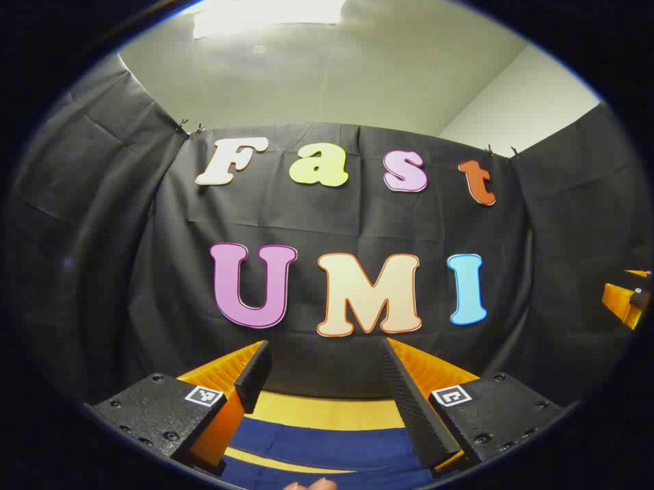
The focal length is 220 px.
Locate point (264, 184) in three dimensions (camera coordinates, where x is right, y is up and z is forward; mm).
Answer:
(-222, 245, 734)

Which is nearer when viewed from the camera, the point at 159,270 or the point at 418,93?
the point at 159,270

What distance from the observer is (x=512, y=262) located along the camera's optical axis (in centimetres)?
64.8

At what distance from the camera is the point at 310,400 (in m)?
0.642

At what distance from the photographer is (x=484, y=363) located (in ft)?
1.731

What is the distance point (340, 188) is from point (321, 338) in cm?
57.2

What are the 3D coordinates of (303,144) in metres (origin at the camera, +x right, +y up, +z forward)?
(-0.096, 0.467, 0.812)

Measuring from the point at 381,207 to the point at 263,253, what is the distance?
43.6 cm

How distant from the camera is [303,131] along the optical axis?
832mm

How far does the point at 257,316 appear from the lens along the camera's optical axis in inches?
25.23

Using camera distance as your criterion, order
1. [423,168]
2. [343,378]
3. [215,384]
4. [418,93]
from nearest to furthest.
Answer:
1. [215,384]
2. [343,378]
3. [423,168]
4. [418,93]

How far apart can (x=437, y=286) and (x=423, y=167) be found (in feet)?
1.776

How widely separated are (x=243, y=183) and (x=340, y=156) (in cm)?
38.8

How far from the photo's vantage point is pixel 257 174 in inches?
29.16

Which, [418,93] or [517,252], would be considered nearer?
[517,252]

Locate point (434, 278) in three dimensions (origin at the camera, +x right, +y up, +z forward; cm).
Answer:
(36.2, -12.7, 66.7)

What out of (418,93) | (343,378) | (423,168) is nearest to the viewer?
(343,378)

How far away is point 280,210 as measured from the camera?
0.716 meters

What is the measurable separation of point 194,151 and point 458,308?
50.96 inches

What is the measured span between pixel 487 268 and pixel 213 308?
3.268 ft

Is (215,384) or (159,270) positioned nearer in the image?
(215,384)

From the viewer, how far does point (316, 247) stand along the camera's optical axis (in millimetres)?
689

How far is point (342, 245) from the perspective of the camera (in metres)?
0.692
